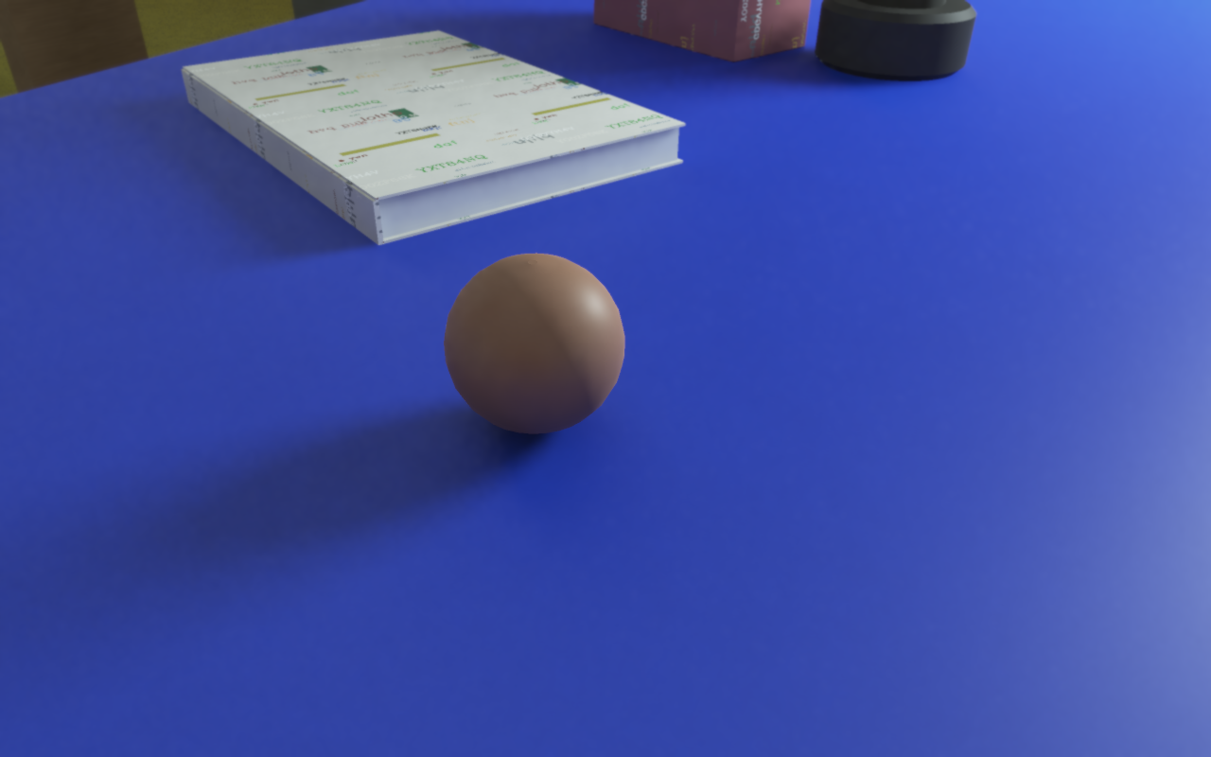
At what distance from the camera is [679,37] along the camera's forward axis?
21.77 inches

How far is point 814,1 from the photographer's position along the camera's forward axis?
688mm

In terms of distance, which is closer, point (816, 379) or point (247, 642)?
point (247, 642)

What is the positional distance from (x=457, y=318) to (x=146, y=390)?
93 mm

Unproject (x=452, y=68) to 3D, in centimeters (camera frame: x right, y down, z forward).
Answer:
(-7.5, -15.1, 44.3)

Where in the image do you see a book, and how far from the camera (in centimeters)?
[427,129], 36.4 centimeters

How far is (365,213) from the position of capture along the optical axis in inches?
12.26

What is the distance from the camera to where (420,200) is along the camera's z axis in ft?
1.037

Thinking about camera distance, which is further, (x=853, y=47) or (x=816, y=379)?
(x=853, y=47)

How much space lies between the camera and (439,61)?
0.453 metres

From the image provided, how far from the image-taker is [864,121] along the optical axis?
438mm

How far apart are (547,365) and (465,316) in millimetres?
22

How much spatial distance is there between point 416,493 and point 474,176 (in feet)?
0.509

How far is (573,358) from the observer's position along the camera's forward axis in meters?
0.198

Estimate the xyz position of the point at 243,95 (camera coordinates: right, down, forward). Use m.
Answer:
(-0.159, -0.125, 0.399)

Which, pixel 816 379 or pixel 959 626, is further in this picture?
pixel 816 379

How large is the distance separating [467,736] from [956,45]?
47.0 cm

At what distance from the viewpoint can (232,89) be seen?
0.407 metres
